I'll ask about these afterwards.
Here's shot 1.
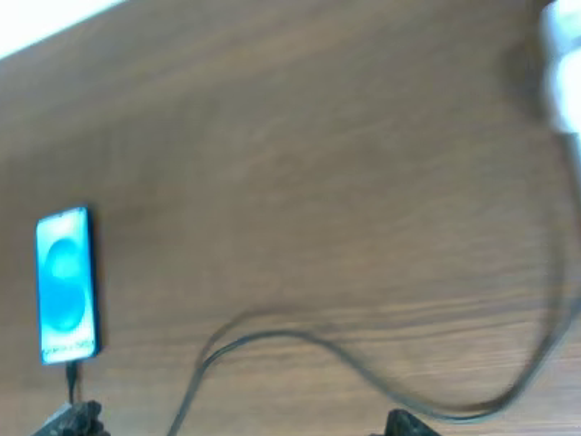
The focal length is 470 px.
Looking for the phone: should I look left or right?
left
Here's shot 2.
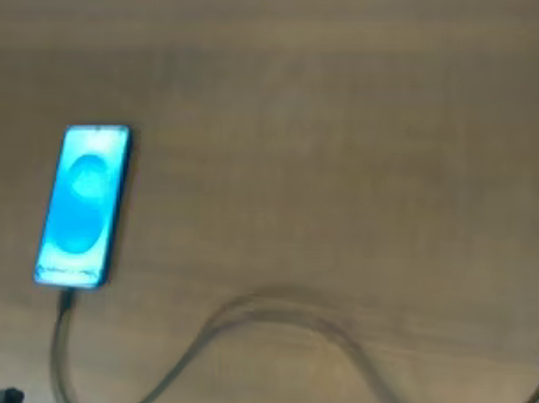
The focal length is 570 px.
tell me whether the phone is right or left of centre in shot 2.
left
